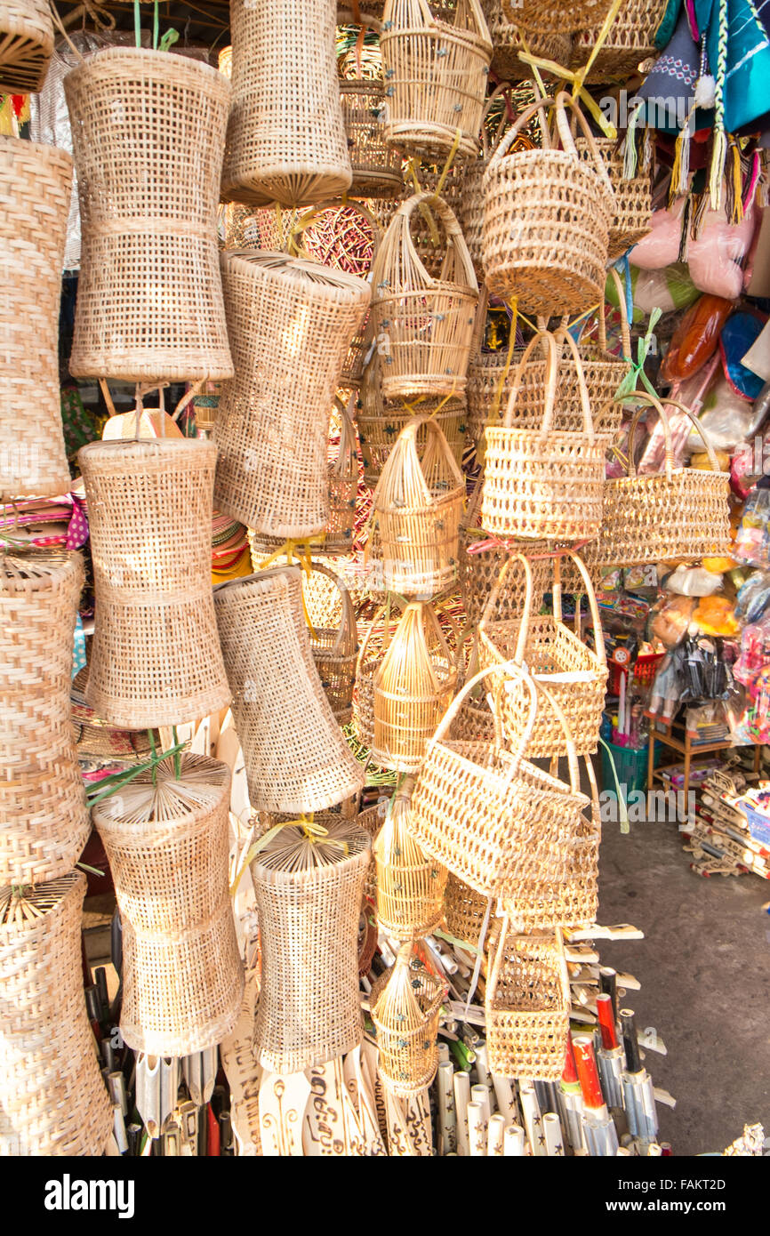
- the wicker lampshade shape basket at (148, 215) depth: 905 millimetres
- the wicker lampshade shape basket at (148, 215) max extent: 290 millimetres
